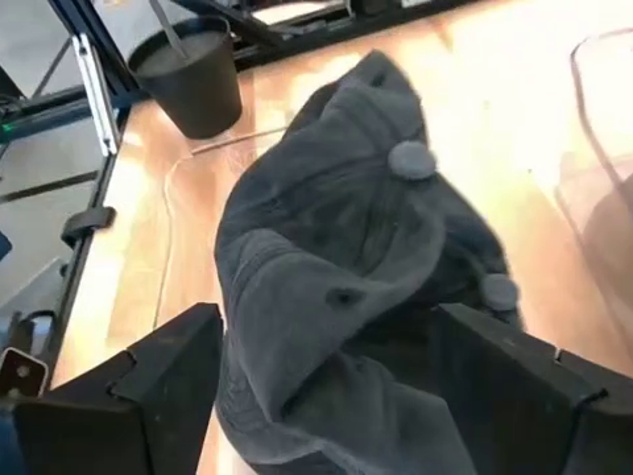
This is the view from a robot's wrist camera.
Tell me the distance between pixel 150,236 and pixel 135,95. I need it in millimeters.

282 millimeters

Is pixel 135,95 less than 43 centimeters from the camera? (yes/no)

No

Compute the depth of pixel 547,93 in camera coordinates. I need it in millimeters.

432 millimeters

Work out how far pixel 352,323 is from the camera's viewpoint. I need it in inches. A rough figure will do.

5 inches

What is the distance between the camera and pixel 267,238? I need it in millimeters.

166 millimeters

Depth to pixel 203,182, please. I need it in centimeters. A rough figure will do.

46 centimeters

